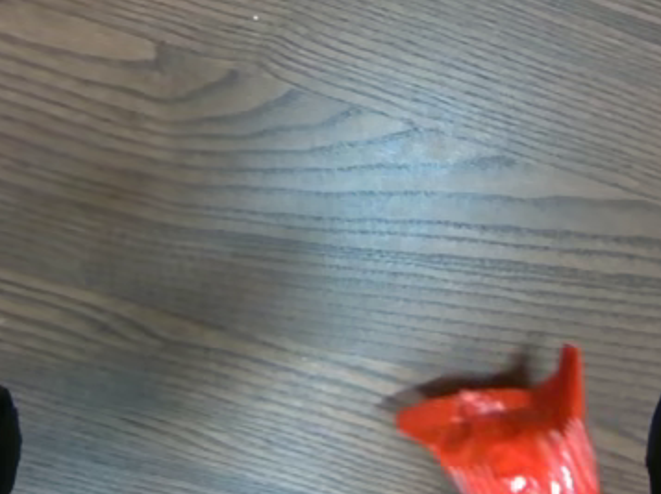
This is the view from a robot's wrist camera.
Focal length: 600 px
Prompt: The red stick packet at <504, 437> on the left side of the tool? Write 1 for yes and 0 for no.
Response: 0

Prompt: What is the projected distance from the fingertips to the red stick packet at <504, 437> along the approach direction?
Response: 140 mm

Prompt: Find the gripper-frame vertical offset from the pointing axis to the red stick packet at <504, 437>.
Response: down: 153 mm

